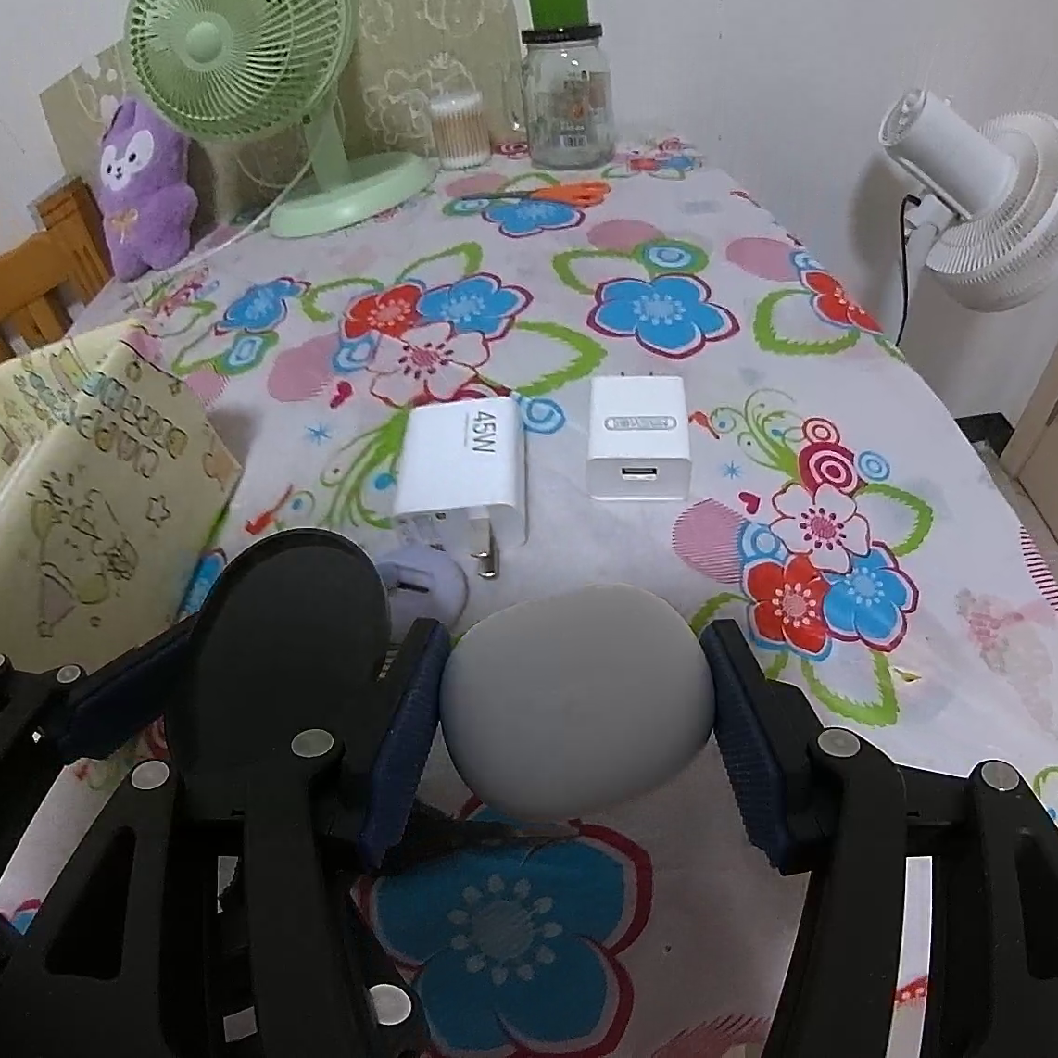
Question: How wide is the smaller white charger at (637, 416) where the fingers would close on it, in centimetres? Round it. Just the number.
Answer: 4

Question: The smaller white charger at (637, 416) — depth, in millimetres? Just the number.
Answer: 213

